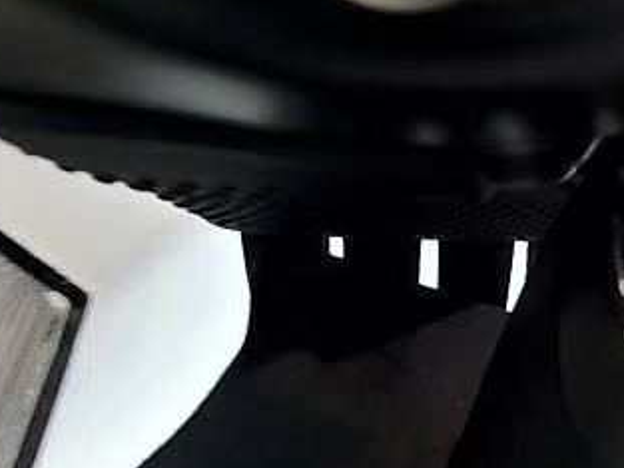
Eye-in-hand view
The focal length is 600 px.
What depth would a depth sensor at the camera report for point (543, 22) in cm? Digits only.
4.7
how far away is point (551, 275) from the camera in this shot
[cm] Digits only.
6.1
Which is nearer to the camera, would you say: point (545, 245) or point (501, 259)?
point (545, 245)
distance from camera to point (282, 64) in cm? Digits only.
5.4
